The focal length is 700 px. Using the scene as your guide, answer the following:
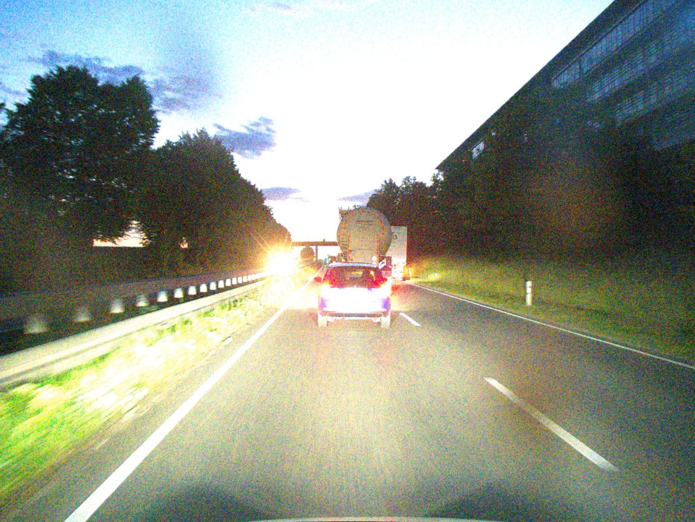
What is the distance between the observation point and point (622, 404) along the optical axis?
25.7 feet

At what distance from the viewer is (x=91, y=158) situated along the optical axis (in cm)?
4467

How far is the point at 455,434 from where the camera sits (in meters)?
6.29

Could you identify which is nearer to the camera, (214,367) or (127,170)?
(214,367)

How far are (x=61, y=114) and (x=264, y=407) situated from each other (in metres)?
41.5

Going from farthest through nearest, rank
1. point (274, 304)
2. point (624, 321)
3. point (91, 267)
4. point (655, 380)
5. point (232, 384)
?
1. point (91, 267)
2. point (274, 304)
3. point (624, 321)
4. point (655, 380)
5. point (232, 384)

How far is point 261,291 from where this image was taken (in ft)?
72.0

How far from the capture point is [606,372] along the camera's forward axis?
999 centimetres

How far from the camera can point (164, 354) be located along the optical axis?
29.4ft

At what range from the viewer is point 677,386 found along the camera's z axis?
893 cm

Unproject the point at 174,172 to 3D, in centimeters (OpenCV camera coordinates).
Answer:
(-1835, -896, 7420)

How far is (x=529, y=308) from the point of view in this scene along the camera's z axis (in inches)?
882

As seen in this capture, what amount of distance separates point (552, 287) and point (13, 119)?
1377 inches

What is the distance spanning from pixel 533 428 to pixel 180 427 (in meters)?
3.25

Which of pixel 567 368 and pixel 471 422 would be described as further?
pixel 567 368

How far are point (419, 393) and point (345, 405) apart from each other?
3.85ft

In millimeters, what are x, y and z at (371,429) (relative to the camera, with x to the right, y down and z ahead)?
(219, 1464, 6413)

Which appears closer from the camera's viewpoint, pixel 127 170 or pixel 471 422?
pixel 471 422

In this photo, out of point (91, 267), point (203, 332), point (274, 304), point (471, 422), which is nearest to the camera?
point (471, 422)

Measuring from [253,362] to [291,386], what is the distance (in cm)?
205

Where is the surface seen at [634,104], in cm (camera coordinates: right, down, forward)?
(2562, -1327, 6260)

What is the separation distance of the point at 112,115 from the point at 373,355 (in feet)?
131

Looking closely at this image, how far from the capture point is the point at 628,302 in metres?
20.1
